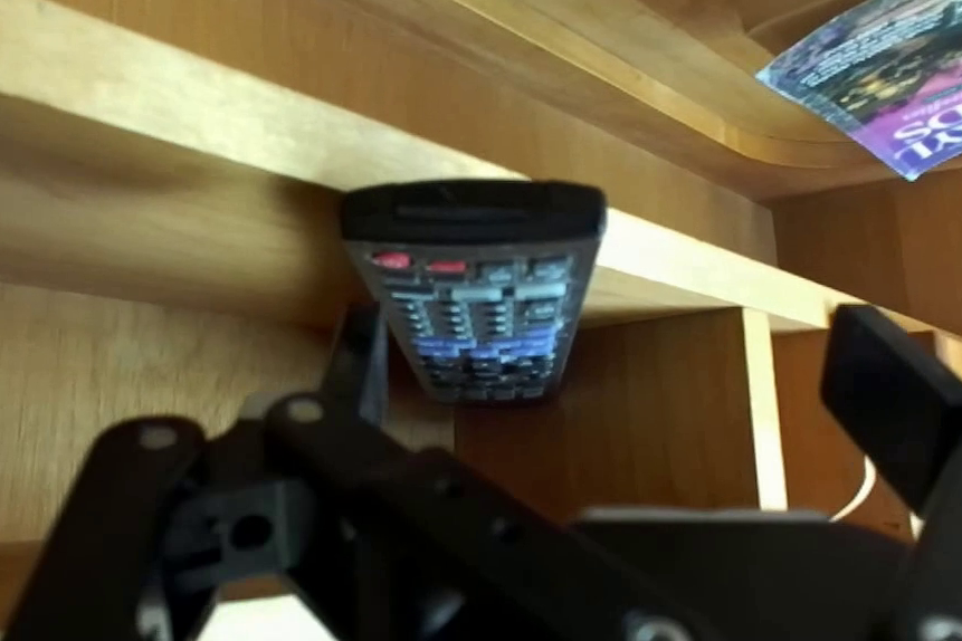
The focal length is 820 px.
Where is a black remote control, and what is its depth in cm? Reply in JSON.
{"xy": [469, 248], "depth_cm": 13.8}
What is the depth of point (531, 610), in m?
0.072
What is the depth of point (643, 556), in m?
0.090
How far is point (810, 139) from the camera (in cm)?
54.4
